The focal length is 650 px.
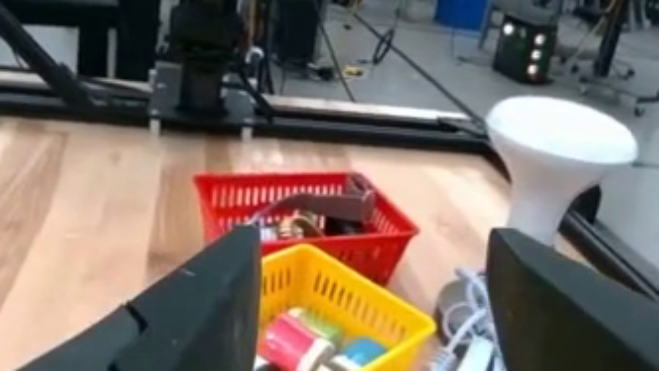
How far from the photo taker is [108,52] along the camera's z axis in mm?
1206

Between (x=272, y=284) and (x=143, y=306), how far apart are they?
14.05 inches

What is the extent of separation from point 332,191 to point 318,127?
0.248 meters

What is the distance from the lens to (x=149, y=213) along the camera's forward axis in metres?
0.570

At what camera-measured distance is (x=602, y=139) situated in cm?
40.0

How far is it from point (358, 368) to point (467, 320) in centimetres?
7.9

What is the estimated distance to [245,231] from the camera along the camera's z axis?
0.104m

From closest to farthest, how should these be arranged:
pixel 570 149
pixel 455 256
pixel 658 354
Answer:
pixel 658 354 → pixel 570 149 → pixel 455 256

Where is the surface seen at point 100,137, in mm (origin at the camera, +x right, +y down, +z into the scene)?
(-255, -53, 709)

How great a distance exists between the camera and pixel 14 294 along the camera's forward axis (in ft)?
1.430

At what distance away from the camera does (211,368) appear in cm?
7.6

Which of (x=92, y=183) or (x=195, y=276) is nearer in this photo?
(x=195, y=276)

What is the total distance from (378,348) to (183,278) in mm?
324

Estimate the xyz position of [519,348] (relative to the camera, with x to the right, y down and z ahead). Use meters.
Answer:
(0.027, 0.023, 0.095)

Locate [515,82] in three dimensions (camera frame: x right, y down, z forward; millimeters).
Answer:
(1321, -739, 4605)

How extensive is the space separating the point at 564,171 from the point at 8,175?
0.484 meters

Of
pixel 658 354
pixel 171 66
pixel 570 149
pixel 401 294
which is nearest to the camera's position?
pixel 658 354

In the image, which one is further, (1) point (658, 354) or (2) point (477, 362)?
(2) point (477, 362)

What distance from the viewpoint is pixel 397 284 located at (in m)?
0.529

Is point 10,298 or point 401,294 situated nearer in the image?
point 10,298

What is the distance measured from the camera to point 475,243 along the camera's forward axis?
0.620 meters

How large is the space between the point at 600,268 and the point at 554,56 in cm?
467.1

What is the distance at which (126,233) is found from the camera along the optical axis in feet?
1.756
